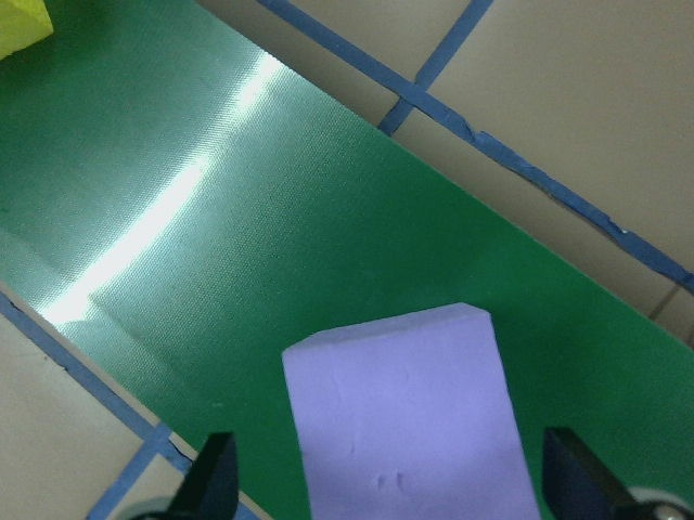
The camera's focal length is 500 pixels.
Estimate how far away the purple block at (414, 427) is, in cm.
14.5
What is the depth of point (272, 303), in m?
0.205
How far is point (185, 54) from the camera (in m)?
0.217
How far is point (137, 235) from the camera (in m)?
0.214
